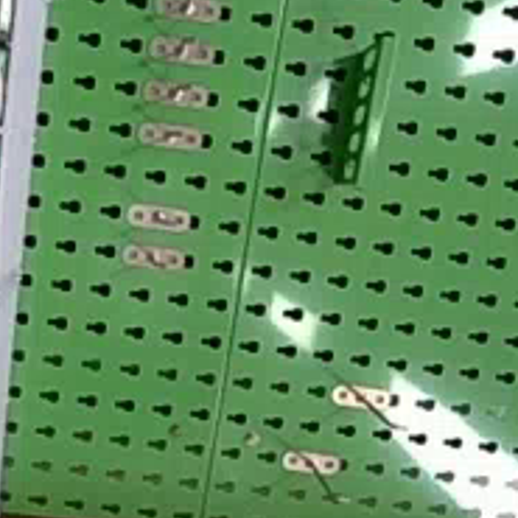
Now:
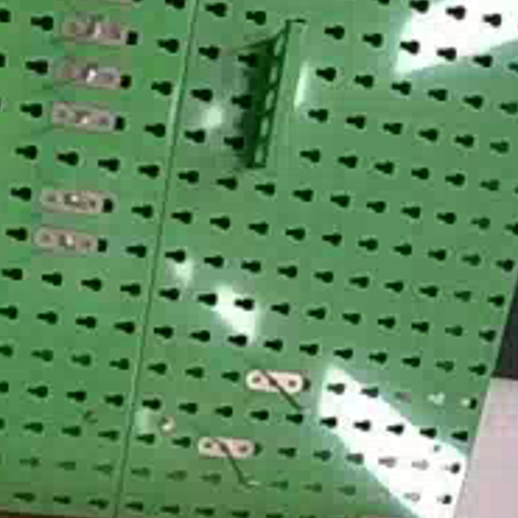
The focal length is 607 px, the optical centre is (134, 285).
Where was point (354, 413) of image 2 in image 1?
[444, 430]
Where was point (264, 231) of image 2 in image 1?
[351, 245]
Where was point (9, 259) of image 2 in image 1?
[98, 275]
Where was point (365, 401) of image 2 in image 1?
[456, 418]
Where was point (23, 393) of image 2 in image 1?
[111, 406]
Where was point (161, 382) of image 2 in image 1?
[246, 397]
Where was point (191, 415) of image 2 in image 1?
[277, 430]
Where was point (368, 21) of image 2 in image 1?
[459, 31]
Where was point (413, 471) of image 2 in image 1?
[507, 491]
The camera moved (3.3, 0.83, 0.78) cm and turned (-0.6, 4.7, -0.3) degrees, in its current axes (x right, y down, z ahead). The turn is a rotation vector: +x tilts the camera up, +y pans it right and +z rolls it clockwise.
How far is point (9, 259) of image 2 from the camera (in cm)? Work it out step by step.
In image 1: (98, 275)
Lens distortion: small
Without the rotation = (98, 275) rotated by (0.6, -4.7, 0.3) degrees = (48, 268)
Disparity in x = 48 - 9 = 39 px
Pixels from centre = 48 - 134 = -86 px
Depth = (focal length * move right - pixels from centre * move ahead) / disparity = (607 * 3.3 - (-86) * 0.78) / 39 = (2003.1 - (-67.08)) / 39 = 2070.18 / 39 = 53.1 cm
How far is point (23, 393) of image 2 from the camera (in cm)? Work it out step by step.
In image 1: (111, 406)
Lens distortion: small
Without the rotation = (111, 406) rotated by (0.6, -4.7, 0.3) degrees = (60, 400)
Disparity in x = 60 - 23 = 37 px
Pixels from centre = 60 - 134 = -74 px
Depth = (focal length * move right - pixels from centre * move ahead) / disparity = (607 * 3.3 - (-74) * 0.78) / 37 = (2003.1 - (-57.72)) / 37 = 2060.82 / 37 = 55.7 cm
